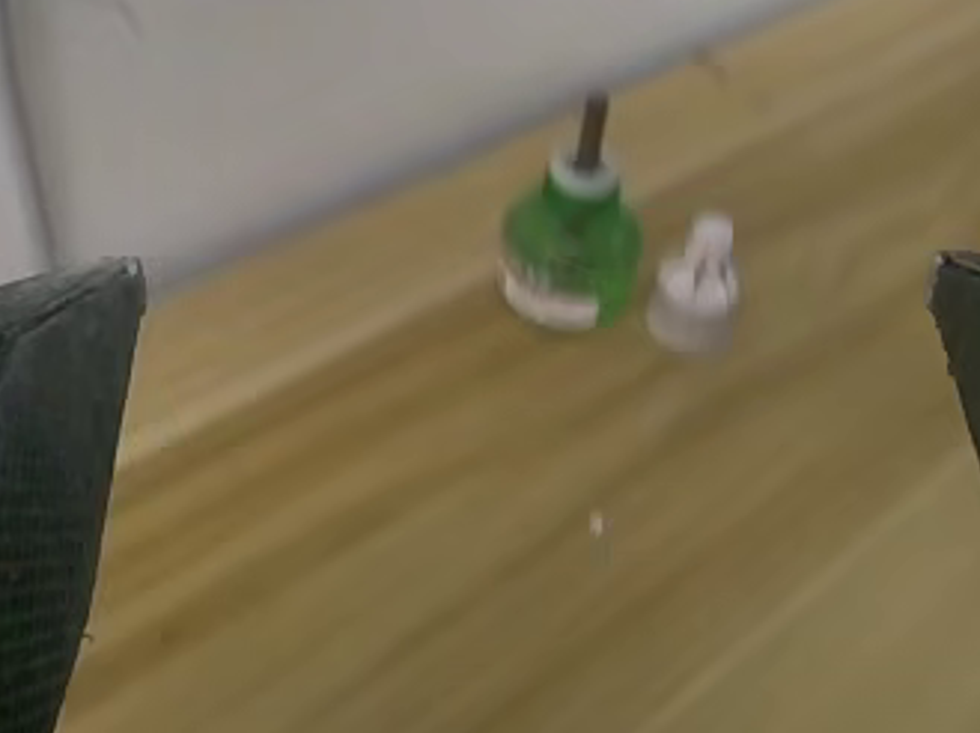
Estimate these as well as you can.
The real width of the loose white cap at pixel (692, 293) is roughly 25mm.
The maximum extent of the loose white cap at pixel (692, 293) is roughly 41mm.
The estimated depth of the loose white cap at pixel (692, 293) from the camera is 368mm.
